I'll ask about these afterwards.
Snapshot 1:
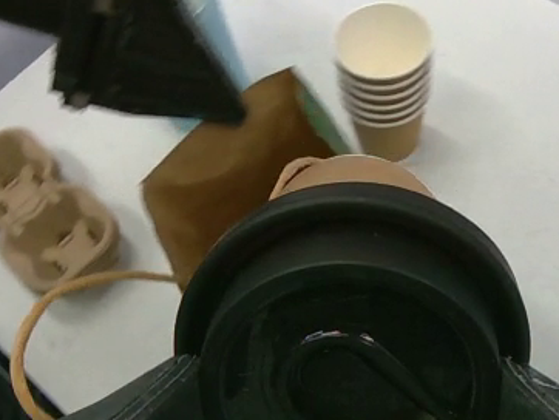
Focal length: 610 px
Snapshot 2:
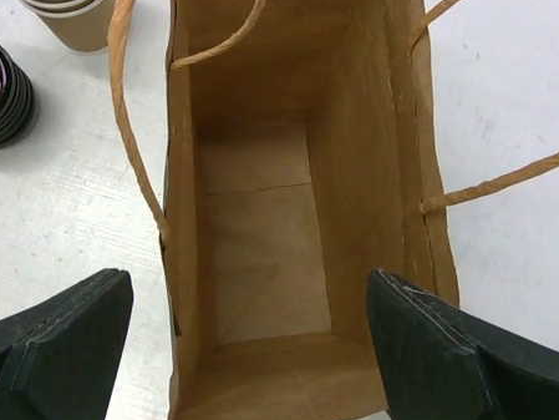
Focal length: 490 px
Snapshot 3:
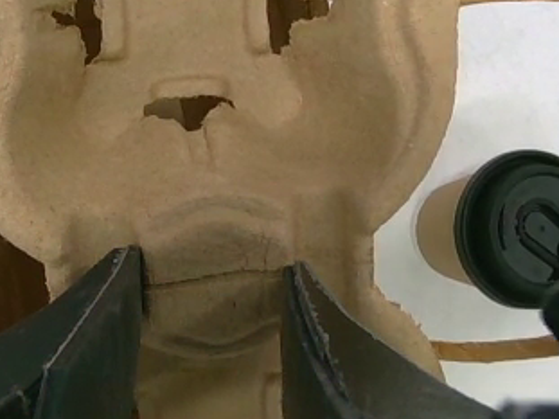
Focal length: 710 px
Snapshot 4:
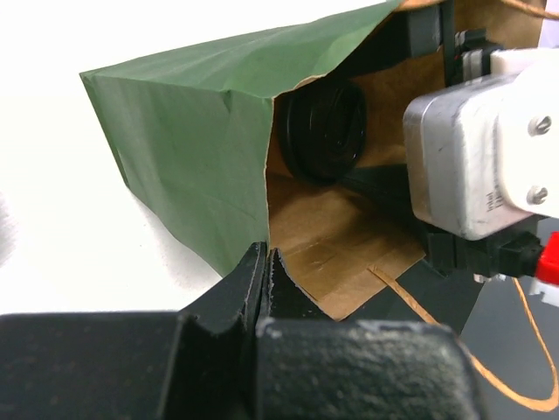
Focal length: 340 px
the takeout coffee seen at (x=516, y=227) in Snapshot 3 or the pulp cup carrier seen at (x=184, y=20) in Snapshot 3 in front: pulp cup carrier
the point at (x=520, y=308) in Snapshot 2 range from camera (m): 0.468
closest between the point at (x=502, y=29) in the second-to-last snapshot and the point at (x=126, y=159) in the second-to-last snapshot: point at (x=126, y=159) in the second-to-last snapshot
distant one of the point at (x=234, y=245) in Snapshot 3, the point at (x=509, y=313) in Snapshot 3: point at (x=509, y=313) in Snapshot 3
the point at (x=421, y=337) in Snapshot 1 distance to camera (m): 0.130
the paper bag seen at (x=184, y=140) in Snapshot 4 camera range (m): 0.164
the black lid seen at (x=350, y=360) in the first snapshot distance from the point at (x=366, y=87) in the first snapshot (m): 0.416
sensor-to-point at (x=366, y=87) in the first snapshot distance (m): 0.523
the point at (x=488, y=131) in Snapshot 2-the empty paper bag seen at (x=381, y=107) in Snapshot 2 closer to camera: empty paper bag seen at (x=381, y=107) in Snapshot 2
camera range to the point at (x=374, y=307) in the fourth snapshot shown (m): 0.399
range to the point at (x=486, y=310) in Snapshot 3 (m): 0.502
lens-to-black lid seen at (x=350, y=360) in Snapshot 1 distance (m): 0.134
